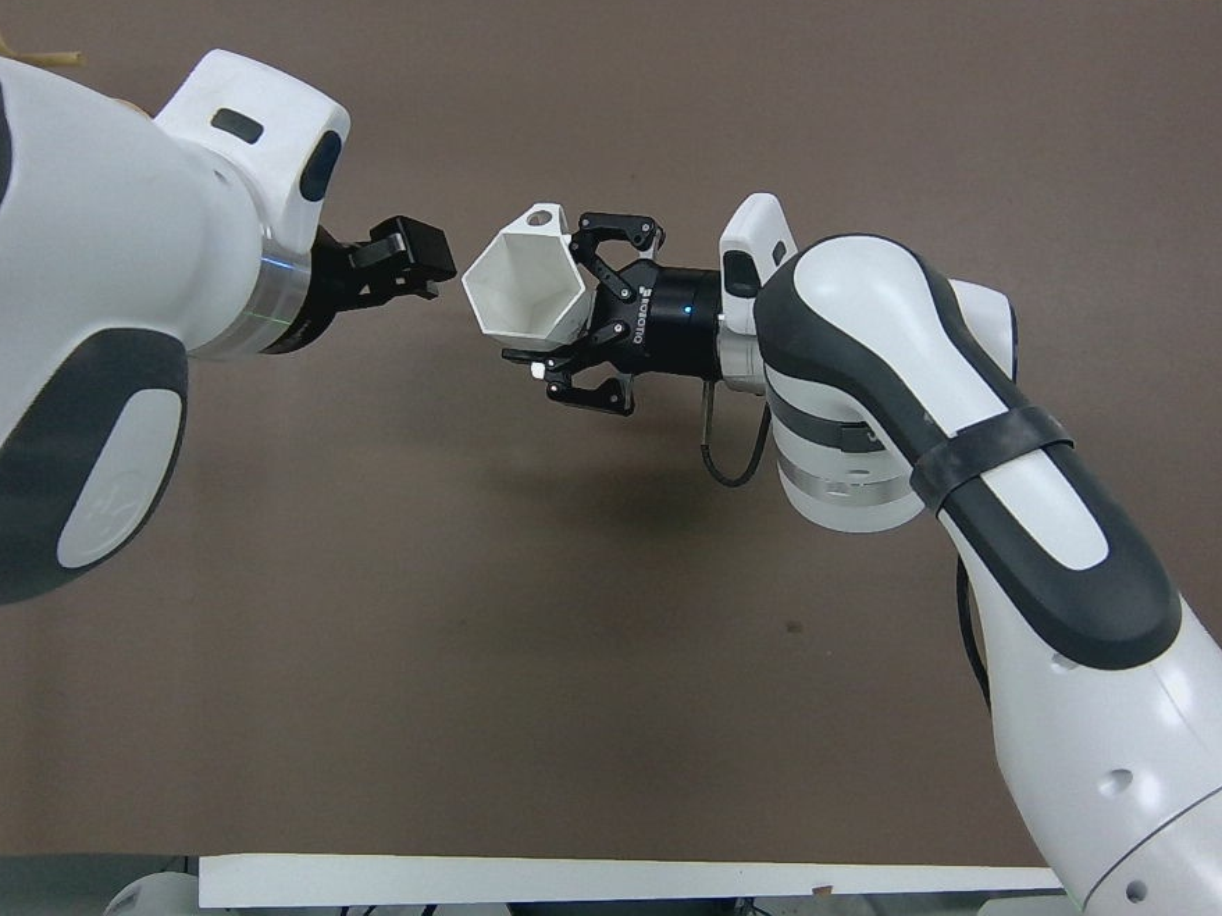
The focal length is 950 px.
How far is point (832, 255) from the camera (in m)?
0.479
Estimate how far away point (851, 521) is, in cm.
54.7
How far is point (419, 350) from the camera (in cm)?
85.2
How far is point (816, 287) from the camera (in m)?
0.470
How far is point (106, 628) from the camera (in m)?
0.828
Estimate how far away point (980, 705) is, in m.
0.836
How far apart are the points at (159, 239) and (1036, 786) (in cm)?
38.9
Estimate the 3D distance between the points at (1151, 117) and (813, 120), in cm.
31.3
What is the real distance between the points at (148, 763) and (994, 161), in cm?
92.4
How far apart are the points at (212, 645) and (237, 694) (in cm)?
4.7
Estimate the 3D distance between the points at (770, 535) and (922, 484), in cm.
42.6
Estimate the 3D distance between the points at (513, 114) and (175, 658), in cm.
56.9
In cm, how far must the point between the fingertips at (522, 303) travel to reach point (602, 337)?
8.3
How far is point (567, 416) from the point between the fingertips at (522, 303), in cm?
16.0
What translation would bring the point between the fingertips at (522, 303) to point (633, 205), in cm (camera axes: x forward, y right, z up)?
15.4, 8.6, 10.9
